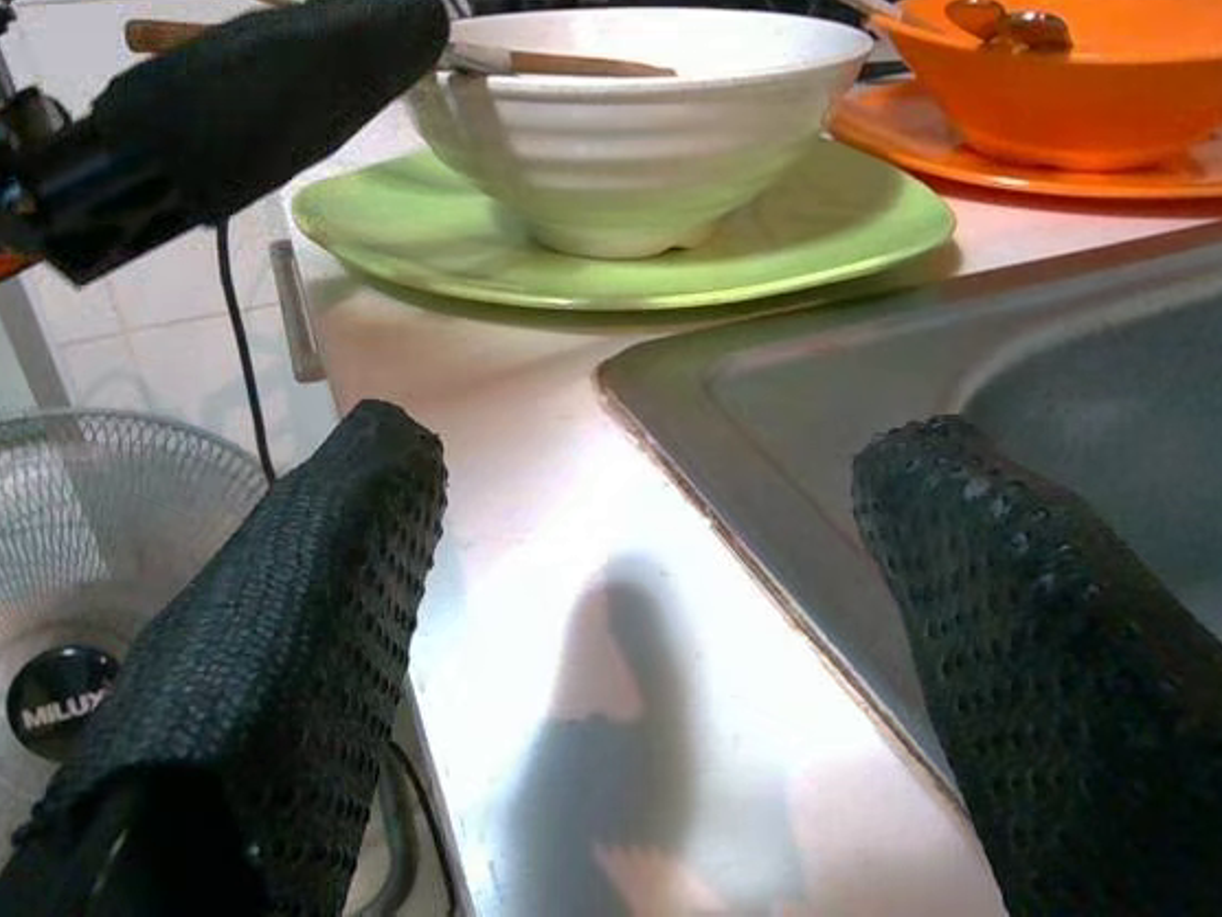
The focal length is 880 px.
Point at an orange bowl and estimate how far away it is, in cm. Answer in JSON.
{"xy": [1190, 84], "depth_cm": 31.1}
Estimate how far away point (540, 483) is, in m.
0.194
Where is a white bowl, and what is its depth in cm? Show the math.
Location: (619, 170)
Edges: (422, 133), (817, 133)
Apparent size = 817 - 422 = 395 px
True size ~ 11.8 cm
Distance from the camera = focal length * true size / apparent size = 880 * 11.8 / 395 = 26.3 cm
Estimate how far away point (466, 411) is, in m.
0.223
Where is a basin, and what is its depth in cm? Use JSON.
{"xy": [1130, 369], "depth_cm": 27.4}
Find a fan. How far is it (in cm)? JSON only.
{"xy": [1, 586], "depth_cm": 83.7}
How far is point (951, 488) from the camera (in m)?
0.083
